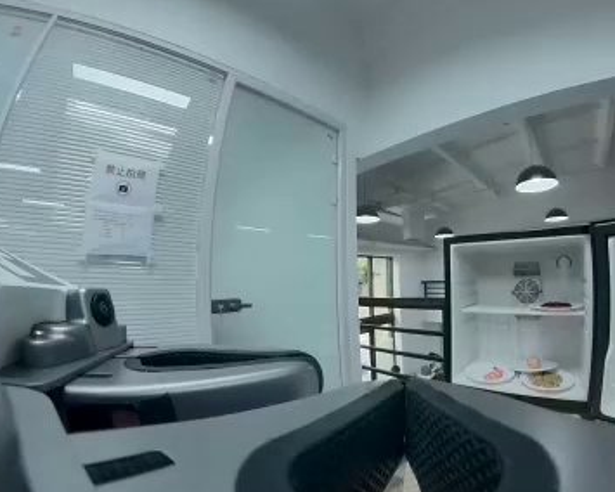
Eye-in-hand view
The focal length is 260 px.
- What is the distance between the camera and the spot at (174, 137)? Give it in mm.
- 1389 mm
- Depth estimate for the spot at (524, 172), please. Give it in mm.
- 2202 mm
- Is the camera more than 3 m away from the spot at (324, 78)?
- no
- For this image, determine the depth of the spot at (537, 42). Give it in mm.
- 968 mm
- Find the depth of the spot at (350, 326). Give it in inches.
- 73 in
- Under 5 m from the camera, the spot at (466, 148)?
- yes
